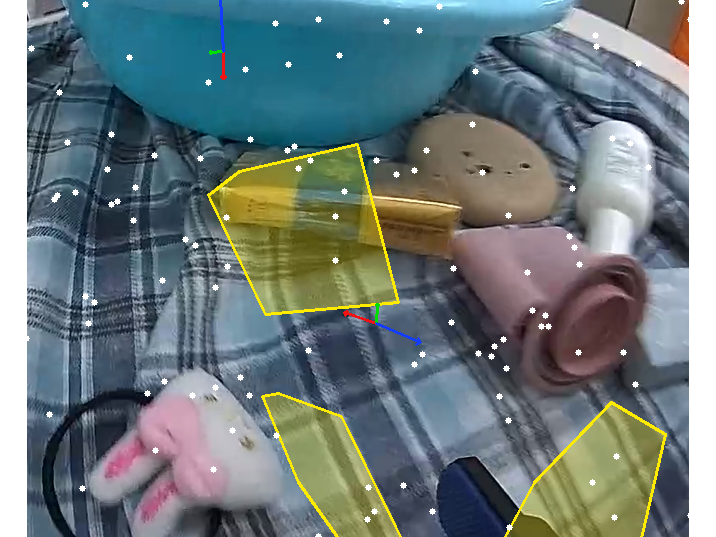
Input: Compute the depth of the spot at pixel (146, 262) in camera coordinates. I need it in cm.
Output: 19.7 cm
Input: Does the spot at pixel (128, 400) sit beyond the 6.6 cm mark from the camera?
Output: yes
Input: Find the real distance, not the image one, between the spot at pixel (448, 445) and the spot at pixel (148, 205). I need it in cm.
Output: 16.2 cm
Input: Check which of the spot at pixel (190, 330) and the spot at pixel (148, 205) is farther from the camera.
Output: the spot at pixel (148, 205)
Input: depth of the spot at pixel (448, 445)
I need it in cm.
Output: 16.5 cm
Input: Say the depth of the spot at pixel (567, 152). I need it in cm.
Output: 26.5 cm
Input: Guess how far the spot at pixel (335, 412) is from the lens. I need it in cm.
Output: 16.5 cm
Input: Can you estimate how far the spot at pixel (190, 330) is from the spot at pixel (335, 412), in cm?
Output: 5.5 cm
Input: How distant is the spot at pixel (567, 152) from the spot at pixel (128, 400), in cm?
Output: 24.6 cm
